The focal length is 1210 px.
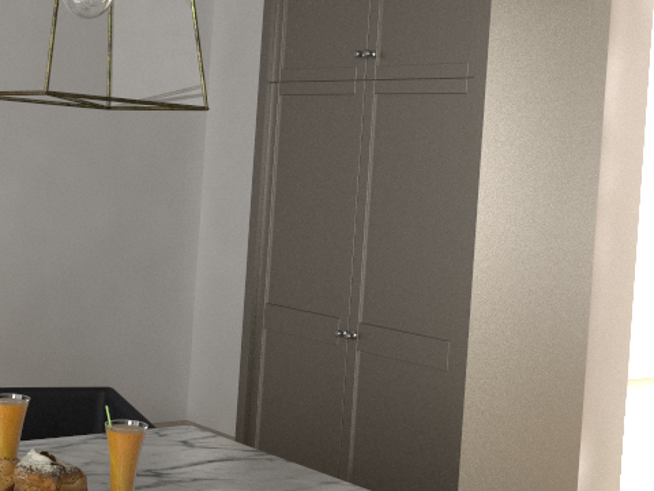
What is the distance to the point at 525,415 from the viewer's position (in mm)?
3850

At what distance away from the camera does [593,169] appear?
398 cm

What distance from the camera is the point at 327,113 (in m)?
4.14

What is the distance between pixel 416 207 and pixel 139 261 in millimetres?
1839

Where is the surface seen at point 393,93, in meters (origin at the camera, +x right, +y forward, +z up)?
(0.21, 3.90, 0.49)

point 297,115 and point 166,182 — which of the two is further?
point 166,182

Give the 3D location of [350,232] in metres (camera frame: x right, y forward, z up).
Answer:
(0.08, 4.03, 0.04)

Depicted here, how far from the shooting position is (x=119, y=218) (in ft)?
17.1

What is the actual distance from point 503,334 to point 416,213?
1.49ft

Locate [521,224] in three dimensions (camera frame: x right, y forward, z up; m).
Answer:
(0.58, 3.76, 0.07)

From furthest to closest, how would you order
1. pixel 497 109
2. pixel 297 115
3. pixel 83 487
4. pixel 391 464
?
pixel 297 115 > pixel 391 464 > pixel 497 109 > pixel 83 487

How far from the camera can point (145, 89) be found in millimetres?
2083

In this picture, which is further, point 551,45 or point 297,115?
point 297,115

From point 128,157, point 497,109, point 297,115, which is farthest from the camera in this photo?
point 128,157

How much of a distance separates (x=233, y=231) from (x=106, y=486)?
3.16 m

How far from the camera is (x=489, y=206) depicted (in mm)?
3653

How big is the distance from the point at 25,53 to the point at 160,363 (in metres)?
1.52

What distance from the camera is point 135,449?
1.95 metres

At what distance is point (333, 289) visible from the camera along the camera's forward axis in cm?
411

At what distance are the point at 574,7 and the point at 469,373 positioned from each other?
3.89ft

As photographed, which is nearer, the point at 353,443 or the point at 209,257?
the point at 353,443

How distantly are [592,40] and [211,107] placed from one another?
2.04 meters

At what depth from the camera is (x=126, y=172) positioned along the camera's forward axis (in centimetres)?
520
